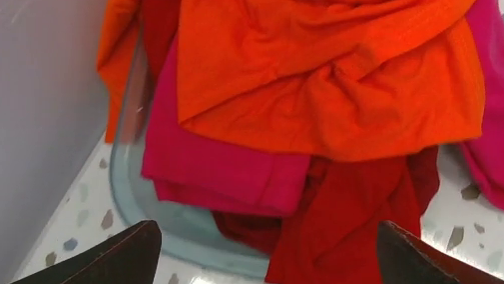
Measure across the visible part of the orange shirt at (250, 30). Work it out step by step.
Real span ≈ 29.8 cm
Opposite edges: (106, 17), (475, 51)
Span in the image = √((475 − 106)² + (51 − 17)²) = 371 px
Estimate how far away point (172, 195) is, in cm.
33.2
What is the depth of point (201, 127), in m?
0.326
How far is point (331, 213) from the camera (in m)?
0.284
